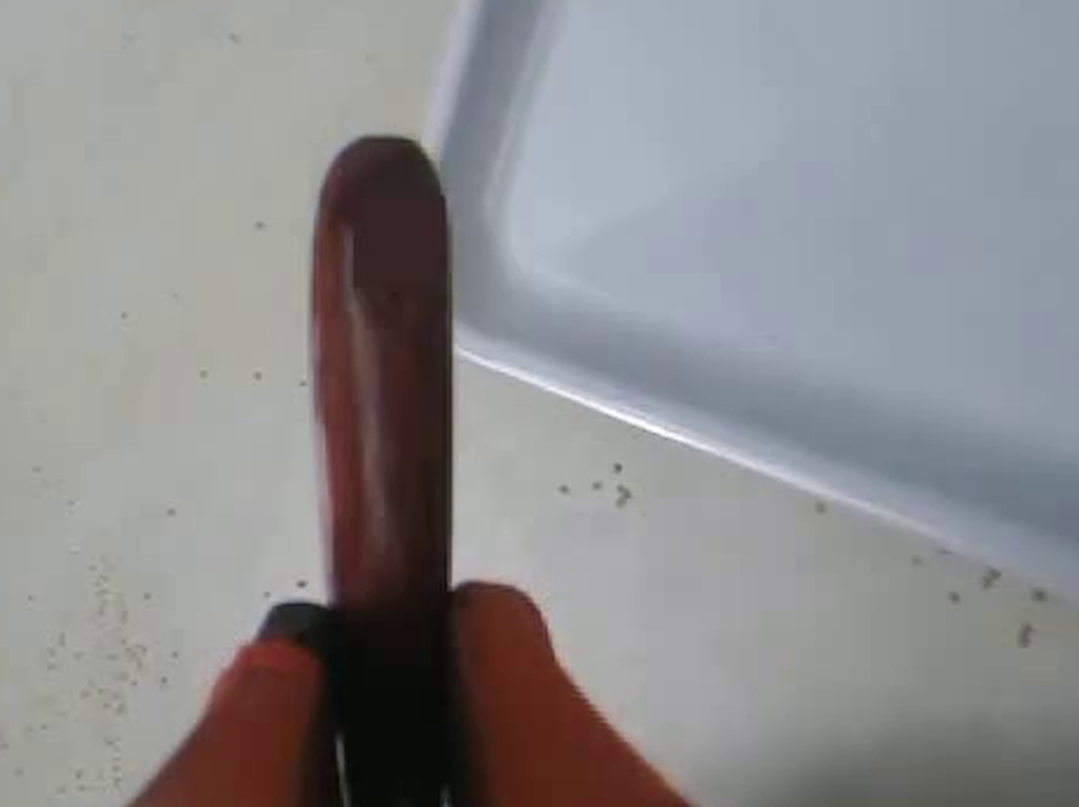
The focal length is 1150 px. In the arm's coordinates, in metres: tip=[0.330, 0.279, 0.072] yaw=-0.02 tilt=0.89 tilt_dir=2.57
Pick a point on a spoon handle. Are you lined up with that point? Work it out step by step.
Spoon handle: at (380, 363)
Where the gripper would land if it went straight down: (795, 623)
Offset right in the picture: about 0.019 m (measured in the arm's xy plane; from this camera angle, the point appears left of the landing spot)
Offset up in the picture: about 0.032 m
Picture right, in the arm's axes = (cos(yaw), sin(yaw)) = (cos(-0.02), sin(-0.02)) = (1.000, -0.020)
Picture up, in the arm's axes = (-sin(yaw), cos(yaw)) = (0.020, 1.000)
Move = offset right * picture right + offset up * picture up = 0.019 * (1.000, -0.020) + 0.032 * (0.020, 1.000) = (0.020, 0.032) m
Target = tip + move = (0.330, 0.279) + (0.020, 0.032) = (0.350, 0.311) m
Length of the move = sqrt(0.020^2 + 0.032^2) = 0.038 m
Lined up (within 0.02 m)? 0.038 >= 0.02, so no
